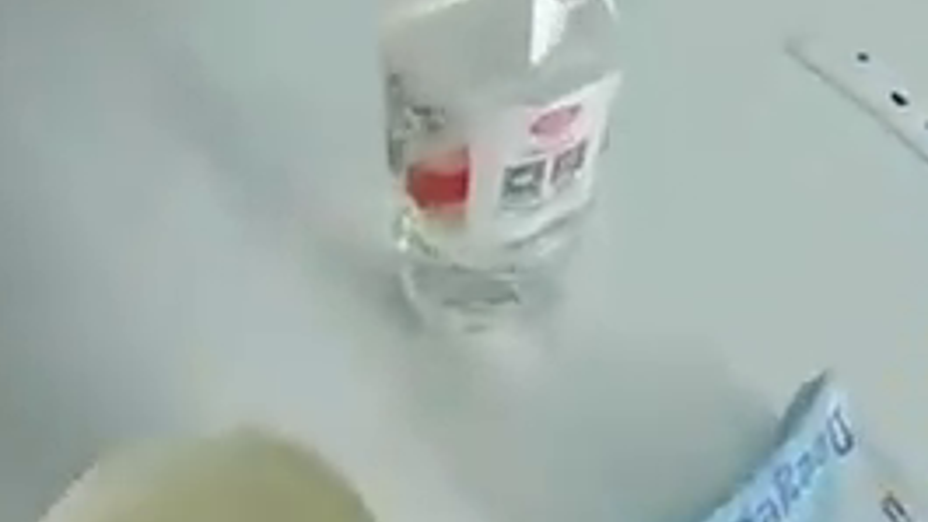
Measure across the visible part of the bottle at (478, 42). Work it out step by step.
Actual size ≈ 5.3 cm
Endpoints: (383, 42), (614, 42)
Apparent size = 614 - 383 = 231 px
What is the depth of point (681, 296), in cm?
24.7
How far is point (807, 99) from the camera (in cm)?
30.8
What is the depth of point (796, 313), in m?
0.238
